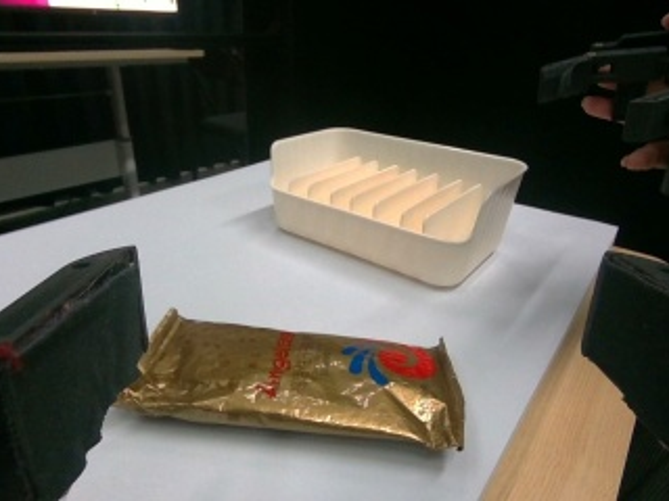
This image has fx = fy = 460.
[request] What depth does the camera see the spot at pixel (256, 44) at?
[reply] ~153.7 centimetres.
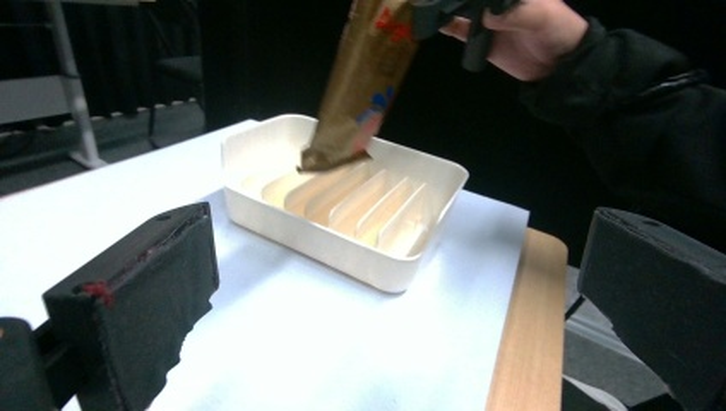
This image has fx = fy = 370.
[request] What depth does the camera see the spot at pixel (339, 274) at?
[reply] ~36.0 centimetres.
